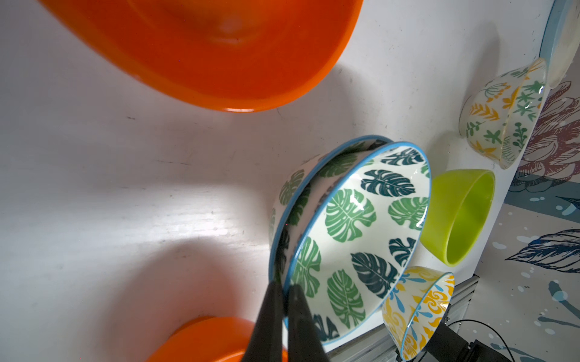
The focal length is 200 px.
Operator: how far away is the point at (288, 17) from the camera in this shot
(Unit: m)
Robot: about 0.097 metres
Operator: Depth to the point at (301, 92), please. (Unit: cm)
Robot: about 7.9 centimetres
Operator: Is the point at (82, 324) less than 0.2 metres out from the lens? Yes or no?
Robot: yes
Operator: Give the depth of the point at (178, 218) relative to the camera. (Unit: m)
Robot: about 0.124 metres
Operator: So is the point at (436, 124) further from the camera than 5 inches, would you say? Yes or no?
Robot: yes
